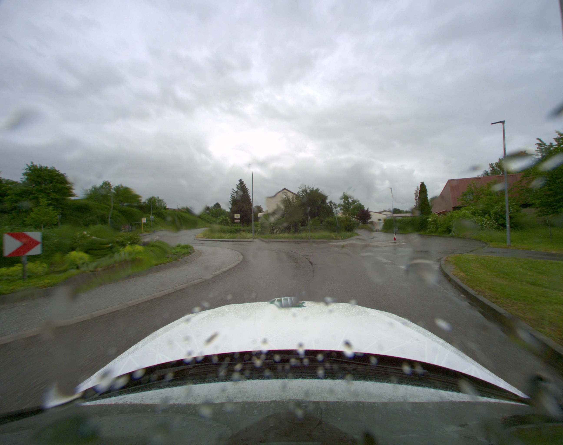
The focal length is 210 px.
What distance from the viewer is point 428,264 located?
7732 mm

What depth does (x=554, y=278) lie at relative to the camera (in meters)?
5.23

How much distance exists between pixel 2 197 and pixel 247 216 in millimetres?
40949

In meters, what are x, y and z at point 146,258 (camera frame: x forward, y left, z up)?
(7.33, 4.83, -1.29)

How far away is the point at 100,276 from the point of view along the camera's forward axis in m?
5.27

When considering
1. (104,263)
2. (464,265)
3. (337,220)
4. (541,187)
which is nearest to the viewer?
(104,263)

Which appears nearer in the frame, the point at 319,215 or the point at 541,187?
the point at 541,187

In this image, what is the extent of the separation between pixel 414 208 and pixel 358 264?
32922mm

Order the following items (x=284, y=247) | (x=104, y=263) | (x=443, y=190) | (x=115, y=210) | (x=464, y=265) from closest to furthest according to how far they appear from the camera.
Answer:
1. (x=104, y=263)
2. (x=464, y=265)
3. (x=284, y=247)
4. (x=443, y=190)
5. (x=115, y=210)

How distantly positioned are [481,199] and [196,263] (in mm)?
27659

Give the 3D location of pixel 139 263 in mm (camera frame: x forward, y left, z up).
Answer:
(6602, 4582, -1311)

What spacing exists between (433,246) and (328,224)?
14625 mm

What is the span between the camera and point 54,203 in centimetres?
3014

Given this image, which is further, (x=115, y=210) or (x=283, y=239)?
(x=115, y=210)

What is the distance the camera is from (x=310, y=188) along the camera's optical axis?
3417 centimetres

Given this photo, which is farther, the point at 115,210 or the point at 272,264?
the point at 115,210

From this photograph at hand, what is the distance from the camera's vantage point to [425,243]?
16.0 meters

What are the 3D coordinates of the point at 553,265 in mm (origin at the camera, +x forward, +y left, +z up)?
(6848, -8727, -1425)

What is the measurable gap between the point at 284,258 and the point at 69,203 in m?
40.9

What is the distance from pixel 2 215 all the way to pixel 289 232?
4580cm

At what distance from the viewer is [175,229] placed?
65.1 metres

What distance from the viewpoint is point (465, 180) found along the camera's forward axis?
30965mm

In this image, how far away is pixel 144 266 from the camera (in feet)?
20.9
